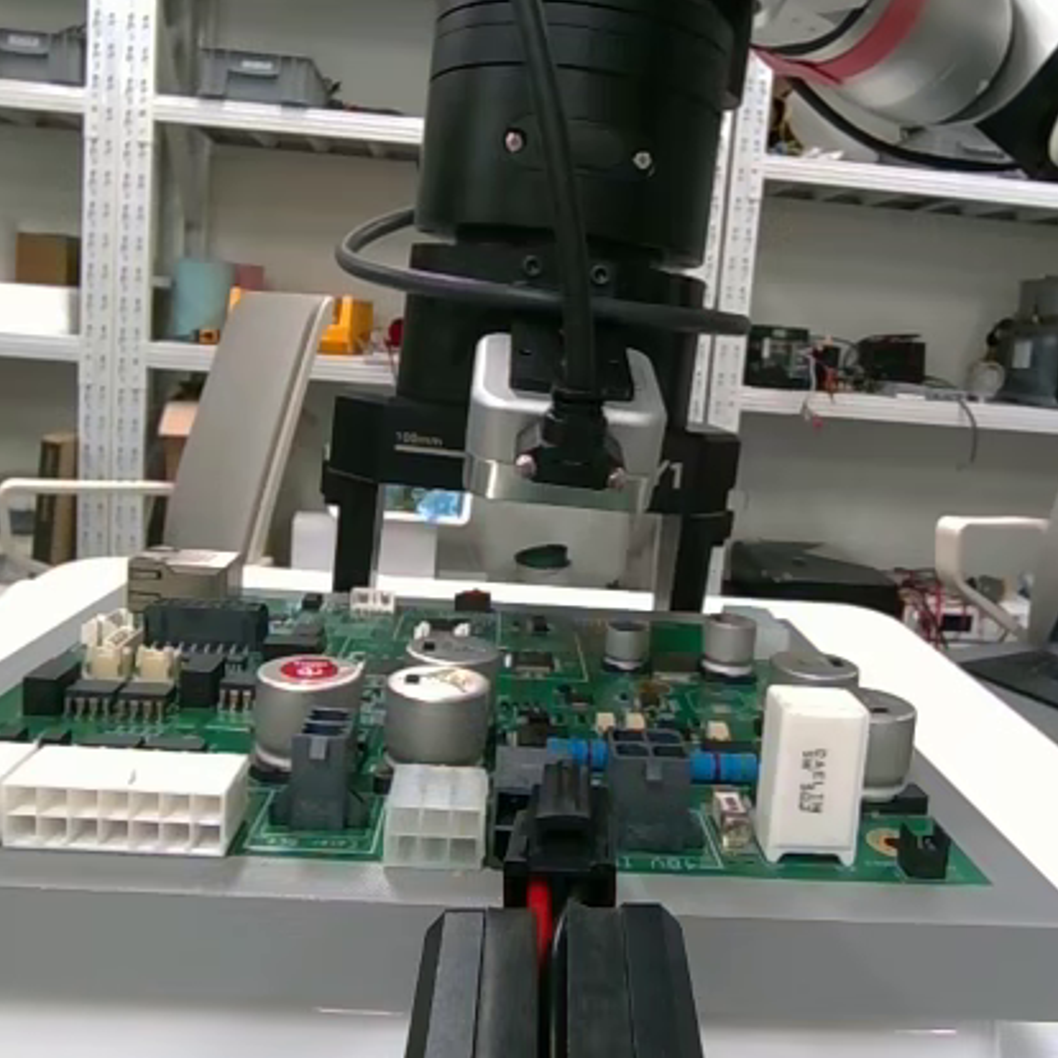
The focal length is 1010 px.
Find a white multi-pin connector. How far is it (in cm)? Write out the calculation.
Pixel: (52, 798)
Endpoints: (119, 849), (123, 752)
Size in pixels = √((123 - 119)² + (849 - 752)²) = 97 px
Physical size ≈ 1.5 cm
Depth = focal length · physical size / size in pixels = 1010 · 1.5 / 97 = 15.6 cm
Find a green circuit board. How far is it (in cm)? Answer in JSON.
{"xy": [548, 673], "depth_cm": 23.7}
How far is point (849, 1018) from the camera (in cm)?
15.1
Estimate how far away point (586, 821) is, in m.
0.125
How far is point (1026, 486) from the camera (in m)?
3.121
